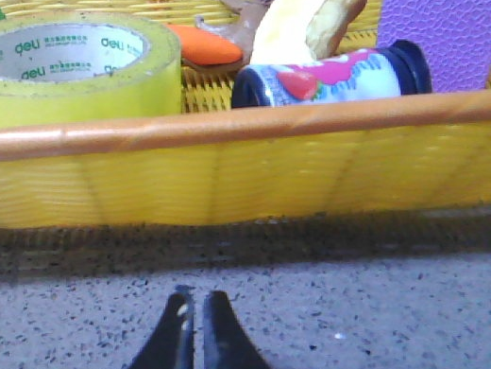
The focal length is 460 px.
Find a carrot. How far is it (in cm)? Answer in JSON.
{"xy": [204, 46], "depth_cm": 29.9}
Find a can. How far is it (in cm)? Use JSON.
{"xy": [330, 71], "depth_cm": 20.1}
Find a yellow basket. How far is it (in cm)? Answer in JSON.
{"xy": [169, 181], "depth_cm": 15.3}
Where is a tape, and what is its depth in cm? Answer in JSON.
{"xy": [56, 67], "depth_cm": 26.1}
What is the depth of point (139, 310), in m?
0.17
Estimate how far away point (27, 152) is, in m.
0.13
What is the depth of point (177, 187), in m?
0.16
